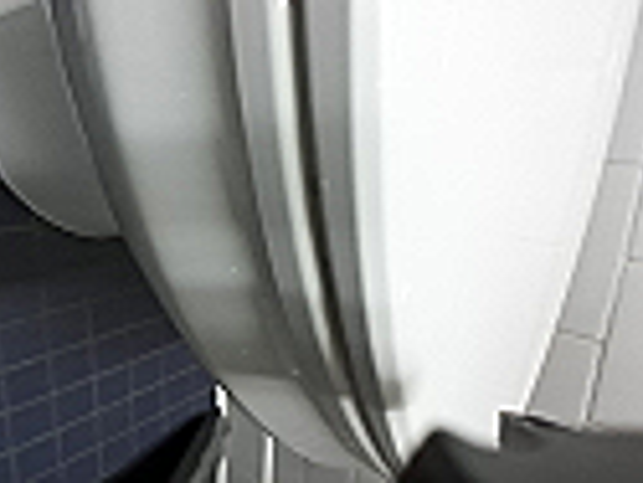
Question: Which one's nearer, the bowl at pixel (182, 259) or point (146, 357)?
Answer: the bowl at pixel (182, 259)

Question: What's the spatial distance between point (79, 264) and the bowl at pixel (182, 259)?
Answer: about 45.4 centimeters

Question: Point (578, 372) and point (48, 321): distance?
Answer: about 57.0 centimeters

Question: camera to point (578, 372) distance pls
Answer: about 46.1 centimeters

